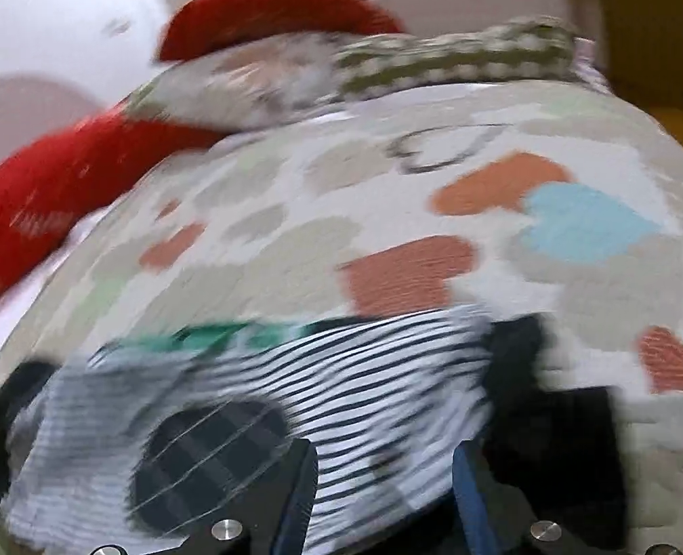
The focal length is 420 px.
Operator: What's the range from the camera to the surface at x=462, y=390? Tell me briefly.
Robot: Approximately 14.3 cm.
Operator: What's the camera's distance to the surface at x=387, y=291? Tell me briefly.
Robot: About 25.5 cm from the camera.
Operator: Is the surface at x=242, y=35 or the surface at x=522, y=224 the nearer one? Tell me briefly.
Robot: Closer: the surface at x=522, y=224
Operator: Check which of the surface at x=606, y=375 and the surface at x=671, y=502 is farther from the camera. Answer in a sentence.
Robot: The surface at x=606, y=375 is the more distant one.
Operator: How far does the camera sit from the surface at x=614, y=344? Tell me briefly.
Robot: About 17.0 cm from the camera.
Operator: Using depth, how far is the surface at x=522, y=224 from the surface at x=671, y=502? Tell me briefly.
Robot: roughly 19.8 cm
